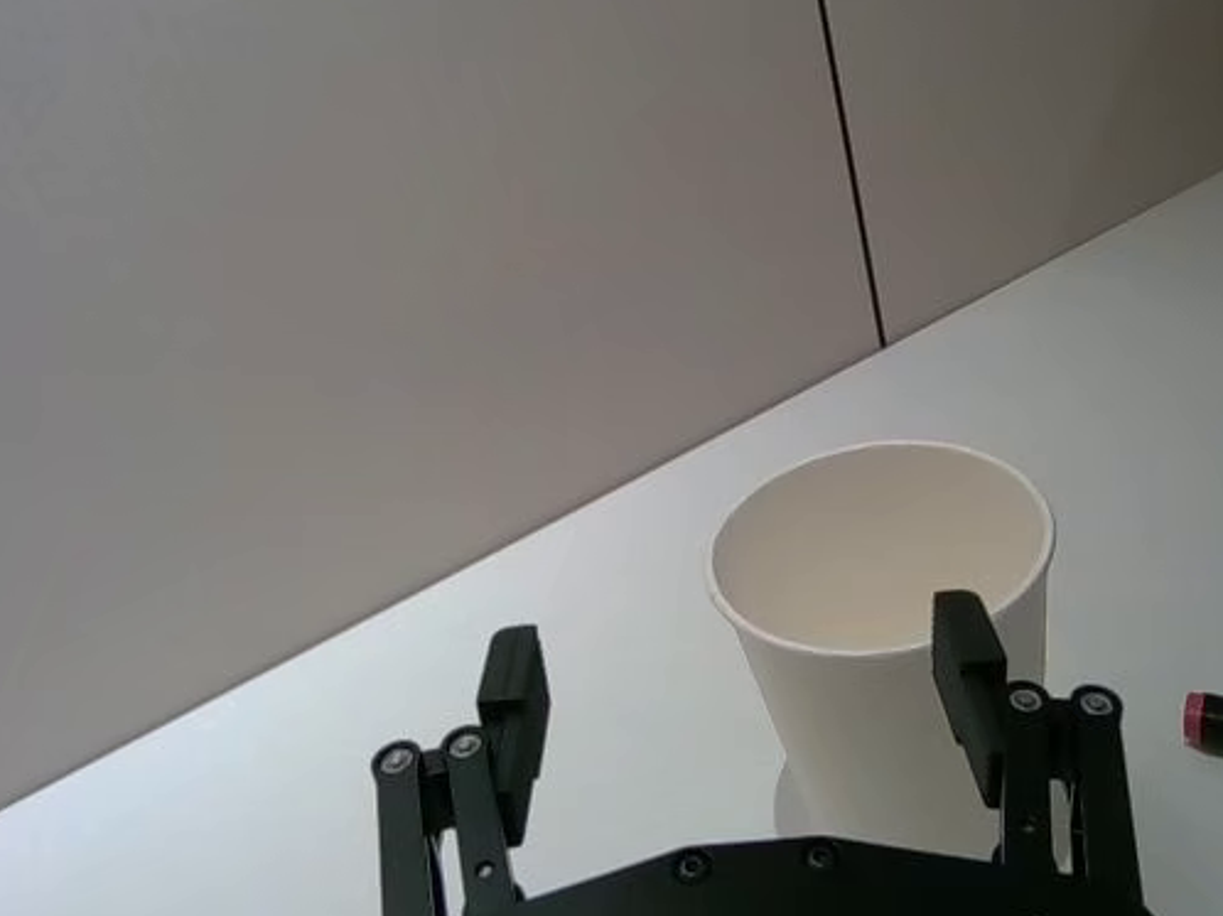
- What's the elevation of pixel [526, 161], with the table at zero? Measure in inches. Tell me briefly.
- Its height is 6.9 inches.
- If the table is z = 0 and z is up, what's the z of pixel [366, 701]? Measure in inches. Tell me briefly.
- It's 0.0 inches up.
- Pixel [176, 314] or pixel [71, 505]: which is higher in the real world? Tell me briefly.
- It's pixel [176, 314].
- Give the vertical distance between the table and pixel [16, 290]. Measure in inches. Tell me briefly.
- Its height is 7.5 inches.
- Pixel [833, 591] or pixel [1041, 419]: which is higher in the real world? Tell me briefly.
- Pixel [833, 591] is higher.
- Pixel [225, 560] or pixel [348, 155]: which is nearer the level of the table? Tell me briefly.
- It's pixel [225, 560].
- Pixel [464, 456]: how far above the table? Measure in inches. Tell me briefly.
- It's 1.9 inches up.
